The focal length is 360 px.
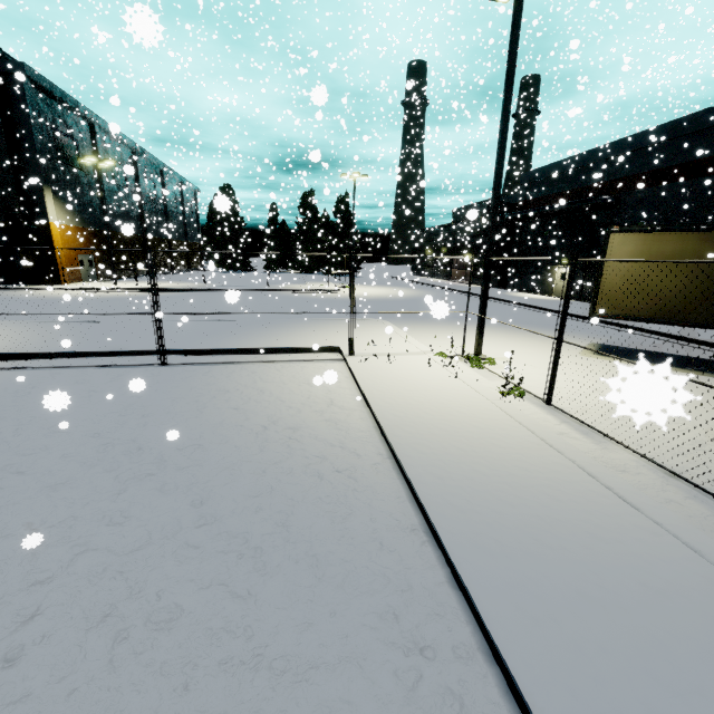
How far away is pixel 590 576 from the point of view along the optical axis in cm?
333

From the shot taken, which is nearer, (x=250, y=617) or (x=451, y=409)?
(x=250, y=617)

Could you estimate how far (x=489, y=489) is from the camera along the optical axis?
4555 millimetres

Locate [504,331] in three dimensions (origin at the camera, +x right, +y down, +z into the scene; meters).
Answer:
(6.65, -1.13, 16.06)

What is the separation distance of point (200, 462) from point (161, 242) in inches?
2330

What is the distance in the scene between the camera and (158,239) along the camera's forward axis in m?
53.3

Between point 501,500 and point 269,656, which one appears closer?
point 269,656

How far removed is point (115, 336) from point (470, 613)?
1346 cm

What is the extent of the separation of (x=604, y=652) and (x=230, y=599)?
119 inches

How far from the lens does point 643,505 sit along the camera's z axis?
4.25 m

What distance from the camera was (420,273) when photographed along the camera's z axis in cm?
6241

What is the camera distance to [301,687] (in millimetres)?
2537

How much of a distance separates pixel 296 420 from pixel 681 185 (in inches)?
1057

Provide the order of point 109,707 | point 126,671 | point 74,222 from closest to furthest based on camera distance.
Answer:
1. point 109,707
2. point 126,671
3. point 74,222

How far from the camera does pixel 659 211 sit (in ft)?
72.1

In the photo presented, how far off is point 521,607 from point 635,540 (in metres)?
1.73

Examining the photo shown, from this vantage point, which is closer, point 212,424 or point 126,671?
point 126,671

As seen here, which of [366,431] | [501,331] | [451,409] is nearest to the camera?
[366,431]

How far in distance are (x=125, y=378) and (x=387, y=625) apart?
837 centimetres

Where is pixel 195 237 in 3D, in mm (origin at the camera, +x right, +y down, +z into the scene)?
(-33359, -24817, 73875)

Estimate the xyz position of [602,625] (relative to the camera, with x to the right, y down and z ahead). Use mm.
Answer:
(1981, 2161, 2875)

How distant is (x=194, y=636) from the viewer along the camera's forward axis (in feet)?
9.39

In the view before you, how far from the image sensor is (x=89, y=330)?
43.0 ft
